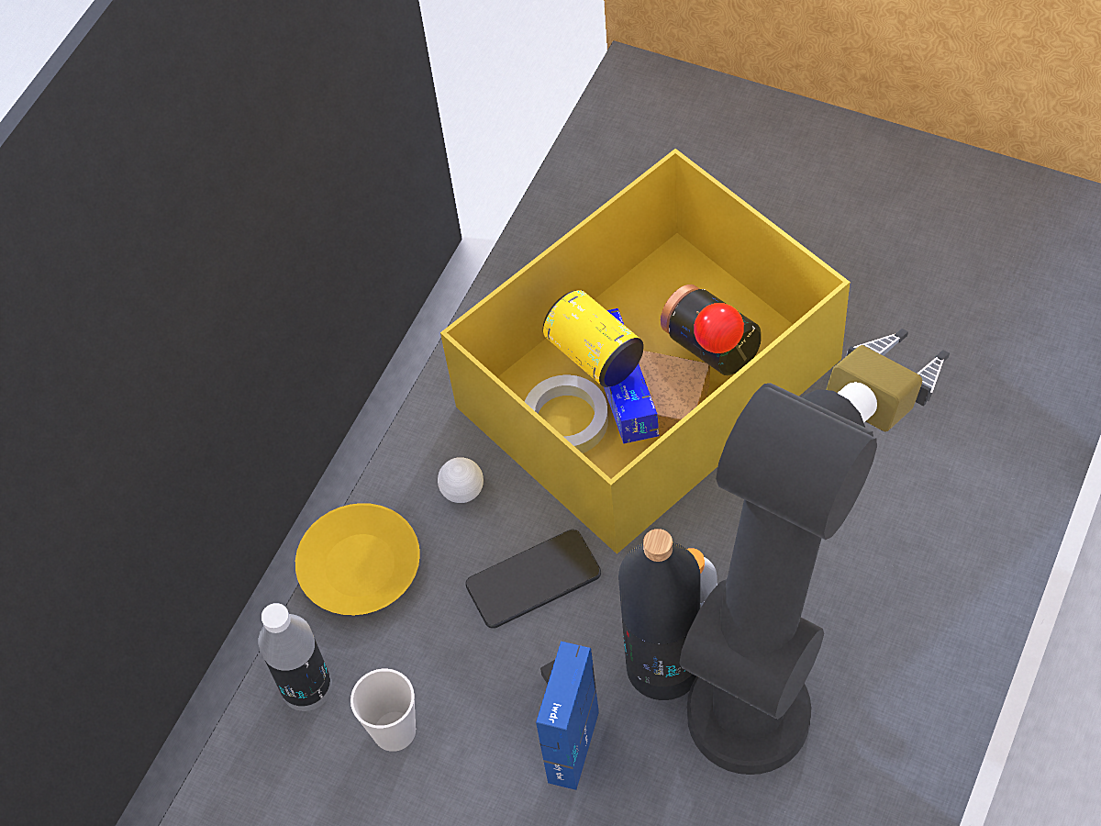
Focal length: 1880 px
**How far is the jar located at column 683, row 333 from me, looking through this camera in meters? Answer in JSON.**
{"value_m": 2.35}

**Judging from the image, how far is the ball located at column 460, row 480 from the can located at column 593, row 338 in meters? Answer in JSON.**
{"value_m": 0.24}

**How far into the scene is the point at column 867, row 774, counting from the camera in meters? Answer in JSON.**
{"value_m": 2.12}

**Length of the straight line joining the jar located at column 683, row 333 and the point at column 324, row 517 in meters? Answer in JSON.**
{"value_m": 0.50}

**what's the real distance the point at column 553, row 485 to the point at column 867, row 774
I need it in meters. Answer in JSON.**
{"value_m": 0.51}

